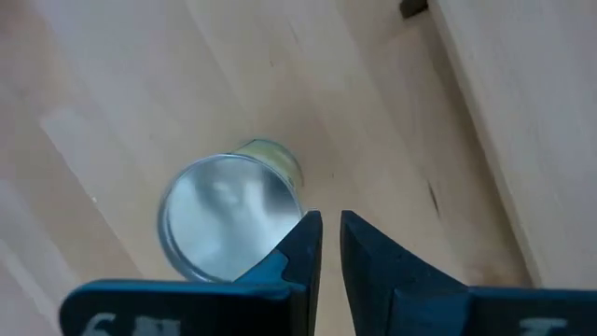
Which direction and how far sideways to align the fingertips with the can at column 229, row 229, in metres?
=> left by 0.048
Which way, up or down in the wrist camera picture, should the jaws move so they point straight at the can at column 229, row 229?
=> down
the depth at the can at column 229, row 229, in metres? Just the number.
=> 0.159
